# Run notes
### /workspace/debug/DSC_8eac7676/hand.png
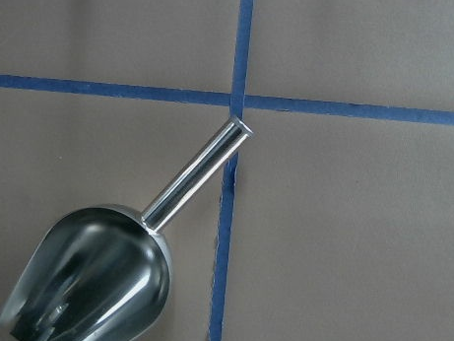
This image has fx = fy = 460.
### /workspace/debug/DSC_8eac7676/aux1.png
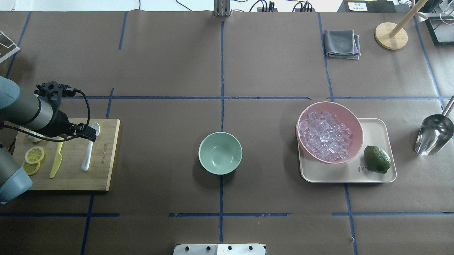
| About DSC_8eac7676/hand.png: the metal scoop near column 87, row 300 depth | 322 millimeters. |
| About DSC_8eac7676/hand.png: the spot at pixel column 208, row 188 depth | 352 millimeters. |
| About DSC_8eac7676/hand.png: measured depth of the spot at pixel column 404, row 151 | 353 millimeters. |
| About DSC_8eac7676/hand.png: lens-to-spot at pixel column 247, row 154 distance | 352 millimeters. |
